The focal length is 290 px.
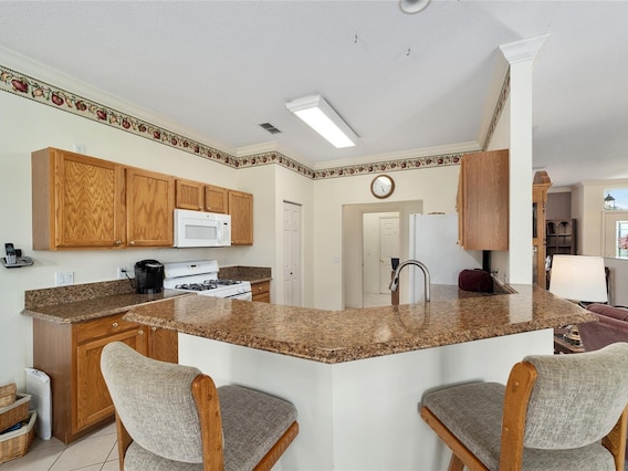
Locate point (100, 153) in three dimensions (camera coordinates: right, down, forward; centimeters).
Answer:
(-189, -73, 259)

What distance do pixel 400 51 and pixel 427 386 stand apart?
2025mm

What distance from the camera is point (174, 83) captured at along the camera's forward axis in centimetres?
241

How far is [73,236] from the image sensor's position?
7.08ft

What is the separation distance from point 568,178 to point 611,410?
23.2 feet

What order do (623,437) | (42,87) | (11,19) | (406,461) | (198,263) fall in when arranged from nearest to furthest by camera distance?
(623,437) → (406,461) → (11,19) → (42,87) → (198,263)

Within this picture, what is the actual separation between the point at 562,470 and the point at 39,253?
10.2ft

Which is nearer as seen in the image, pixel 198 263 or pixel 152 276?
pixel 152 276

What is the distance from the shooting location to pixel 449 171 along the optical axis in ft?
12.8

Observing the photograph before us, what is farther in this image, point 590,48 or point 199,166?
point 199,166

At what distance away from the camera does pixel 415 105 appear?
2.70 m

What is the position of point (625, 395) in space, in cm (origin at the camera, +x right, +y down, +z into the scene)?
(79, 40, 70)

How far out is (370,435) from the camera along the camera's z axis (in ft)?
3.27

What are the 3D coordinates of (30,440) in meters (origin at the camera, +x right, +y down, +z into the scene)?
(-1.83, 1.33, 1.91)

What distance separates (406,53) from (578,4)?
0.91 metres

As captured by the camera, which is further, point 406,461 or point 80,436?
point 80,436

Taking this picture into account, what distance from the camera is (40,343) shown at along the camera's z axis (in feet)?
6.90

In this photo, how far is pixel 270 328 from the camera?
2.96 feet

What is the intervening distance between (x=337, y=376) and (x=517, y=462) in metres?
0.50

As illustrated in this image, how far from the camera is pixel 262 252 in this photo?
3920 millimetres

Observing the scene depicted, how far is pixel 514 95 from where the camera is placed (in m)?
1.80

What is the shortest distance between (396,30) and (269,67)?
0.94 meters

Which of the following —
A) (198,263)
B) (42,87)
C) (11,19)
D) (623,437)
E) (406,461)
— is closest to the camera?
(623,437)
